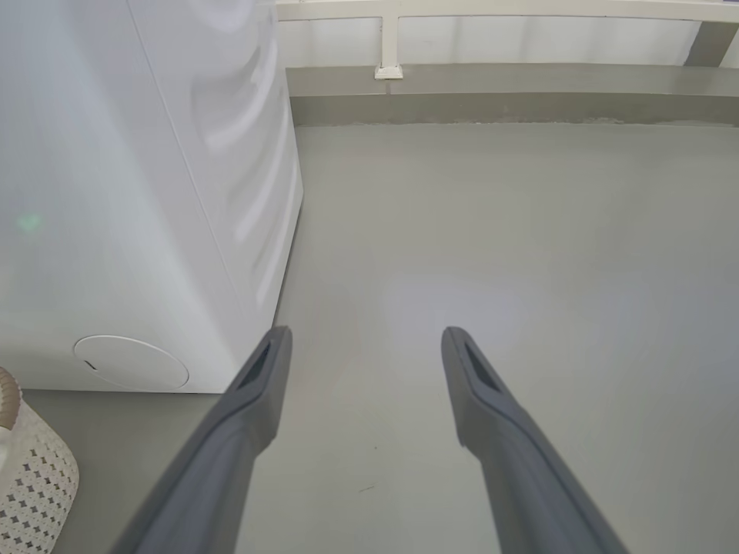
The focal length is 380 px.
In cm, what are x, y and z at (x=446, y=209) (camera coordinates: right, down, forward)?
(13.2, -11.7, 66.9)

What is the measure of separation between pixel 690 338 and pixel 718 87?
0.829 meters

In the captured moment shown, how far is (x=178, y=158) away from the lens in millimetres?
239

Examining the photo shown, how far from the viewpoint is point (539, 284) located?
0.534 meters

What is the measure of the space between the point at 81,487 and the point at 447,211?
1.995 ft

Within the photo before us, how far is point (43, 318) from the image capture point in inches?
11.89

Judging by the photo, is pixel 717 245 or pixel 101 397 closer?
pixel 101 397

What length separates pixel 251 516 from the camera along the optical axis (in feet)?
1.071

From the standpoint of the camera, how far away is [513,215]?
654 millimetres

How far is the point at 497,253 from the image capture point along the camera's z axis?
1.910 ft

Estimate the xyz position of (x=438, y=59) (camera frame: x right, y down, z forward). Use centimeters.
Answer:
(18.5, -58.9, 103.4)

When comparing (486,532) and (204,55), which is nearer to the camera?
(204,55)

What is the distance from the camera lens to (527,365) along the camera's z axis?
0.441m

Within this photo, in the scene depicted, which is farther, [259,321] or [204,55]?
[259,321]

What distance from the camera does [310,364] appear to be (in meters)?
0.445

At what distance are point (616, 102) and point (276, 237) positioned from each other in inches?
34.70

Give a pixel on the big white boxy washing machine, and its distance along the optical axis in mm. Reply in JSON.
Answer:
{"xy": [92, 192], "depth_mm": 213}

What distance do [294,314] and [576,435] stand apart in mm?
343
